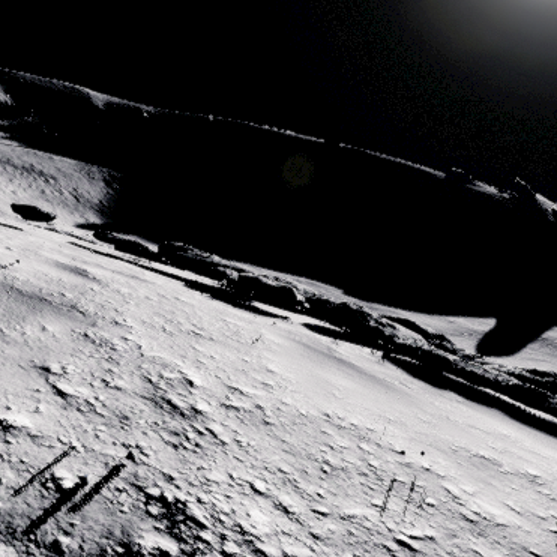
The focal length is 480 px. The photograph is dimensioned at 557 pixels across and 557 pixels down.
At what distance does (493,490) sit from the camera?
267 centimetres

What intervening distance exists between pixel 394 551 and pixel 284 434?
0.72 metres

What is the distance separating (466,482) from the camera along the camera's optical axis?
2635 mm

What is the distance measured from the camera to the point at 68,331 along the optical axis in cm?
266

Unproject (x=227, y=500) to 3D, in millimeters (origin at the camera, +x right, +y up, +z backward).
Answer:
(-190, -774, -1736)

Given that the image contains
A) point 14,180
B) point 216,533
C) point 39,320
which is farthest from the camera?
point 14,180

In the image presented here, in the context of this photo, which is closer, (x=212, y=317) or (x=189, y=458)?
(x=189, y=458)

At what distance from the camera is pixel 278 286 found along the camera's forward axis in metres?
6.21

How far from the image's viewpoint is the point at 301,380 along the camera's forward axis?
3259 millimetres

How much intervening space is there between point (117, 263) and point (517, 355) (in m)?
48.4

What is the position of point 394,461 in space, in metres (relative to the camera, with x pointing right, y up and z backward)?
(0.56, -0.91, -2.56)

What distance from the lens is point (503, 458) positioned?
10.5 ft

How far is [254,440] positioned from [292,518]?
1.60 ft

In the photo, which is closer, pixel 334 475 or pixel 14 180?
pixel 334 475

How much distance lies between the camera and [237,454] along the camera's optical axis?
2063 mm

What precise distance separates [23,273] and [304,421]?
228 cm

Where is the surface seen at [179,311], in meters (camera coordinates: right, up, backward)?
(-0.84, -0.27, -3.97)

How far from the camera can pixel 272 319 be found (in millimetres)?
5561

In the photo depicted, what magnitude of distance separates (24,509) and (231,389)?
1436mm

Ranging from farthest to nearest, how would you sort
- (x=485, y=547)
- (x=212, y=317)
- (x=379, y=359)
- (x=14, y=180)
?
(x=14, y=180) → (x=379, y=359) → (x=212, y=317) → (x=485, y=547)

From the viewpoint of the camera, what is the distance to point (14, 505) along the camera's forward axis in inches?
52.5

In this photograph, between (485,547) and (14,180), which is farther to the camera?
(14,180)

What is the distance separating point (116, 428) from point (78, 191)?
8109 centimetres
